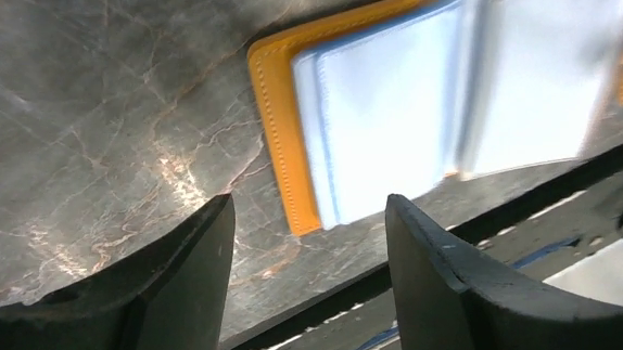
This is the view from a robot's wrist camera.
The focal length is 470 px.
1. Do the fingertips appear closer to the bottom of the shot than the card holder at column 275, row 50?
Yes
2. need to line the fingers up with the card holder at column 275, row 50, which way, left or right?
Left
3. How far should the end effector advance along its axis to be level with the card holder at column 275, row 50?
3.2cm
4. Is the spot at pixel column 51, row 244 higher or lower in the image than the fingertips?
Lower
